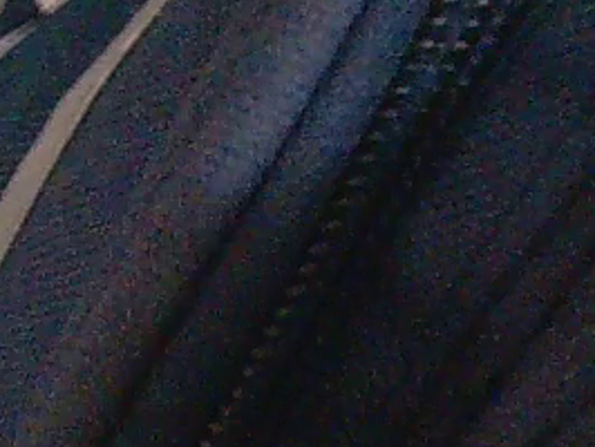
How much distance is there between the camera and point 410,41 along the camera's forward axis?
0.266ft

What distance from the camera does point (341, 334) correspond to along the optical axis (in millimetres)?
85

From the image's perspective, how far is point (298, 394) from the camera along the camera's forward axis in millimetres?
86

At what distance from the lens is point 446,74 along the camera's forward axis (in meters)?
0.081

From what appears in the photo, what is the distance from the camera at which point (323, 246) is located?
0.083 metres
